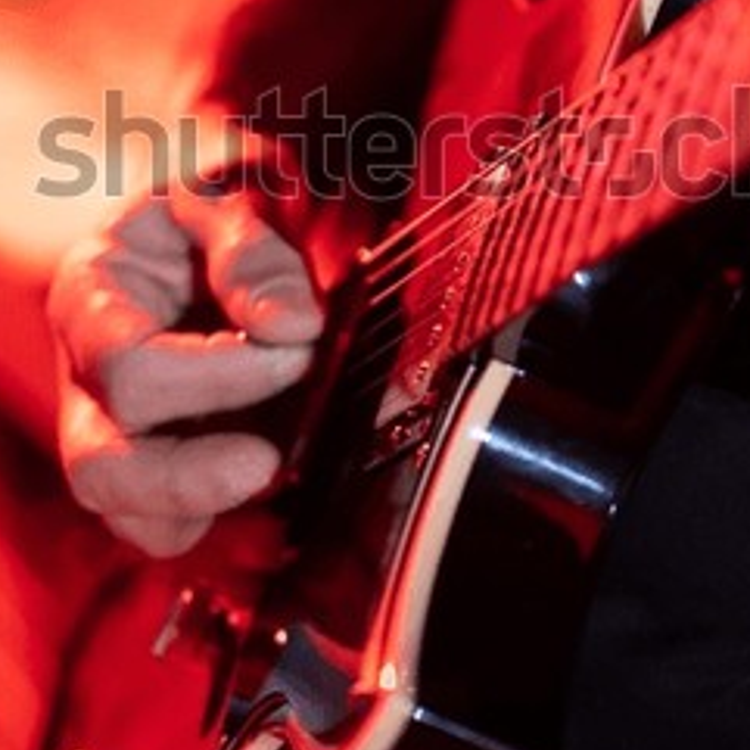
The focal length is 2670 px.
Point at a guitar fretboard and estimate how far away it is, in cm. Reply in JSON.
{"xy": [580, 188], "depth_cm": 103.9}
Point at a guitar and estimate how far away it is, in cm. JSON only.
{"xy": [452, 421], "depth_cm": 109.8}
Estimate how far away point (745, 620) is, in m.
1.18
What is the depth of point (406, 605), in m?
1.10
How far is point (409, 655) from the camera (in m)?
1.10
